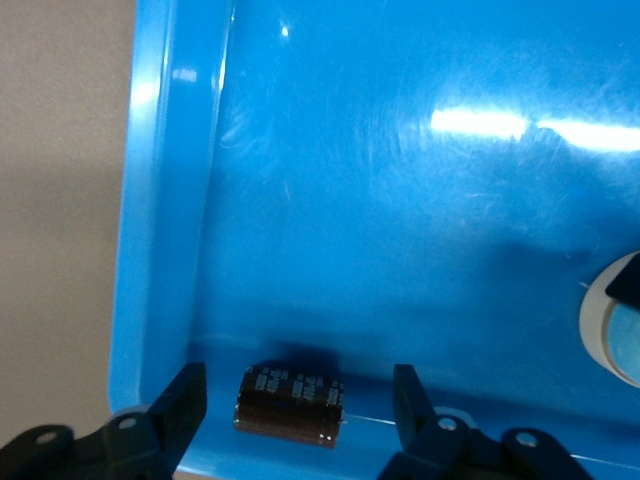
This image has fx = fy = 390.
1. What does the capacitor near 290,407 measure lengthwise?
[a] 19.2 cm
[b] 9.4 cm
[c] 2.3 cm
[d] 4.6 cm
d
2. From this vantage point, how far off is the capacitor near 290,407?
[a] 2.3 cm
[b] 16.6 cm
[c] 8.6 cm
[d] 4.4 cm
b
